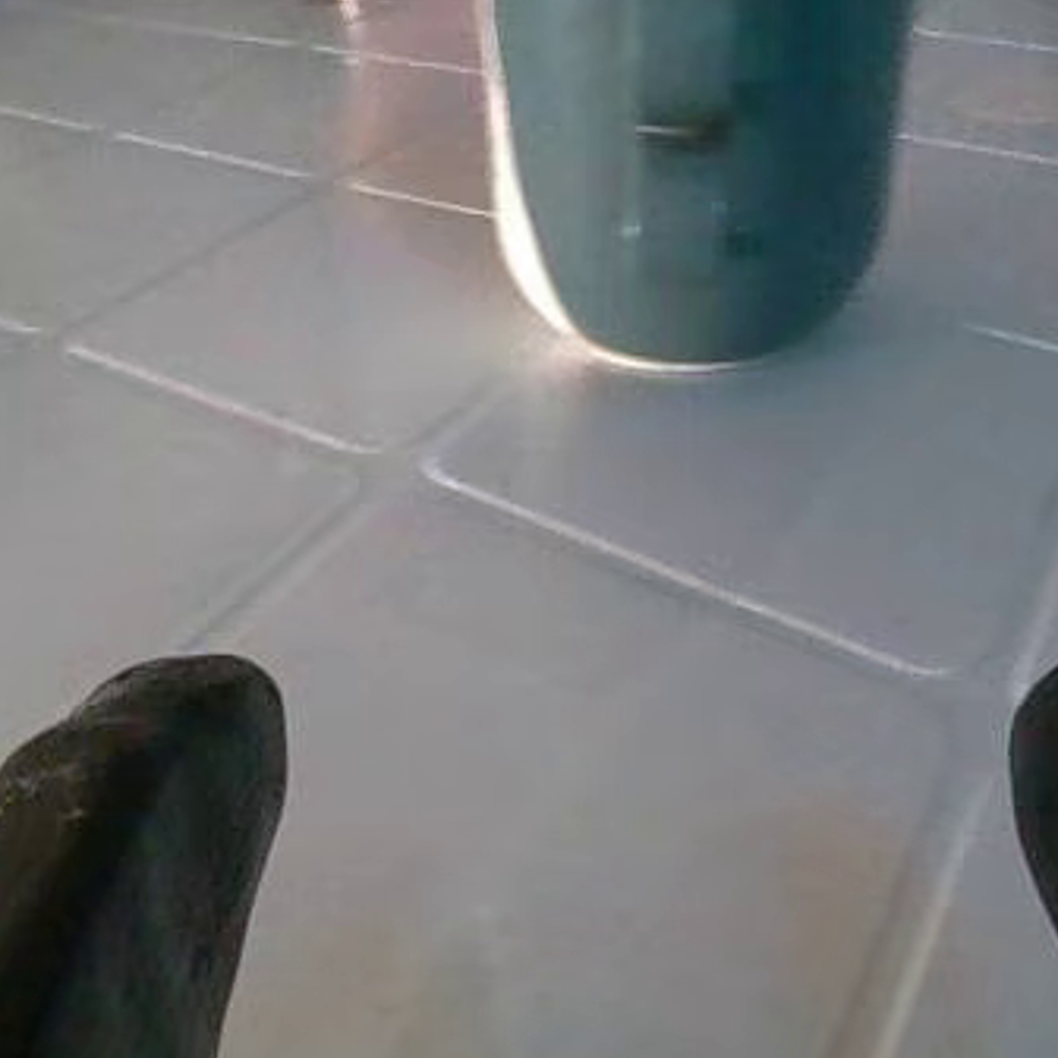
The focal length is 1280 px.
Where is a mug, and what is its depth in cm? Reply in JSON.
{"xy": [706, 102], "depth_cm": 19.3}
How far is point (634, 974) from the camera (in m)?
0.14
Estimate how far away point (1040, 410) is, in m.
0.23
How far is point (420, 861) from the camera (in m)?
0.15
